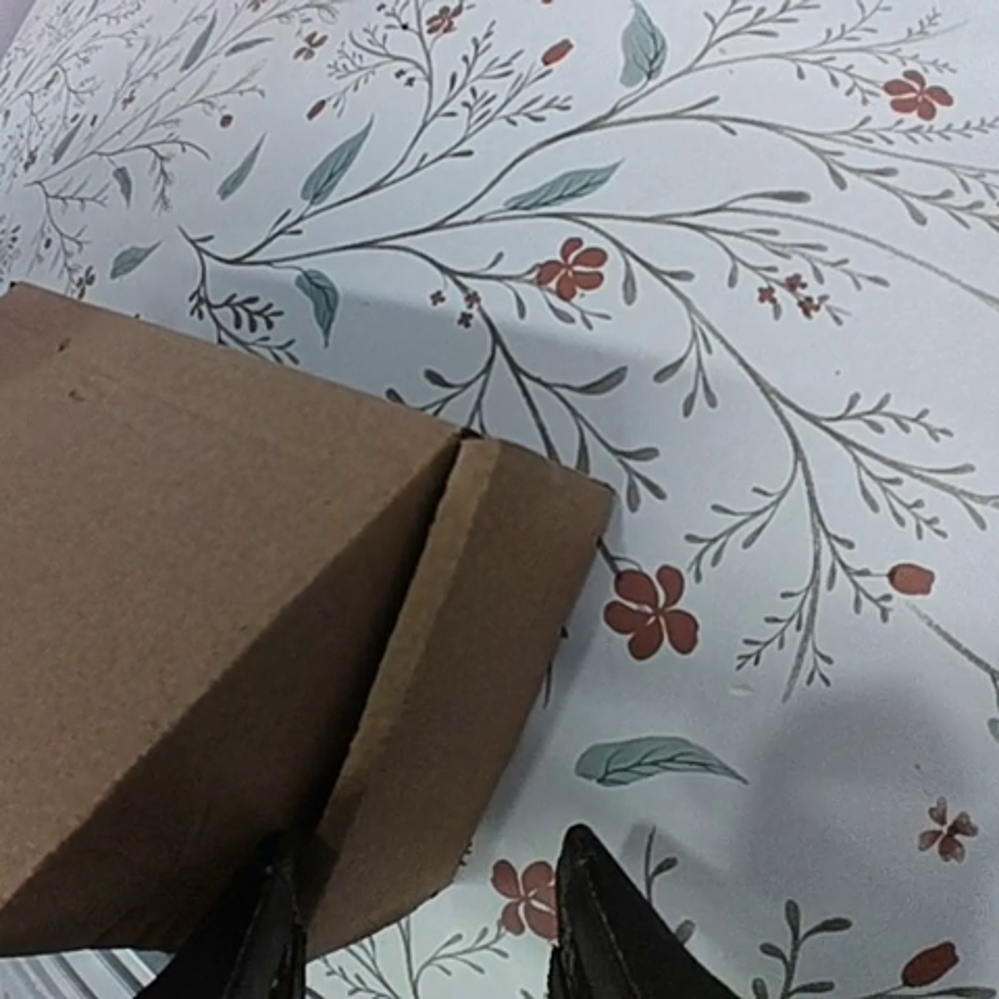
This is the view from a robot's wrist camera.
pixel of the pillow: pillow not found
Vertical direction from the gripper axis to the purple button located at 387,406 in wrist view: purple button not found
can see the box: Y
